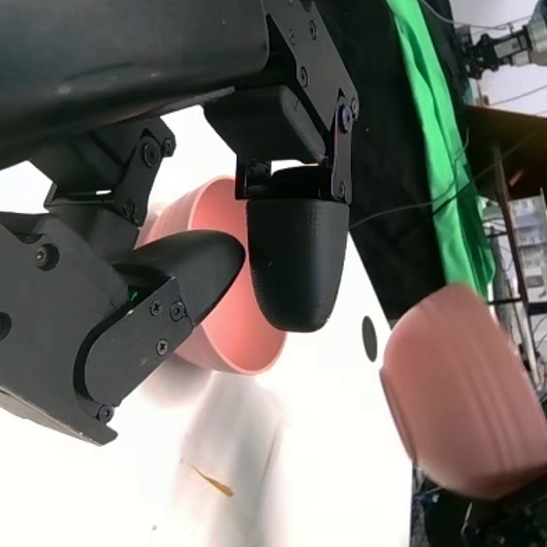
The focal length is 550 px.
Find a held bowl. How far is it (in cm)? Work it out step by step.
Location: (460, 395)
Edge pixels: (417, 305), (504, 495)
Apparent size = √((504 − 417)² + (495 − 305)²) = 209 px
Real size ≈ 10.3 cm
Distance from the camera = focal length × real size ÷ apparent size = 550 × 10.3 ÷ 209 = 27.1 cm
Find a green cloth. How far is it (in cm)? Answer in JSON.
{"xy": [412, 45], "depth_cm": 98.0}
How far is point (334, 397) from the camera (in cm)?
57.1
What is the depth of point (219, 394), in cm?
37.9
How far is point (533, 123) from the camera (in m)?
1.184
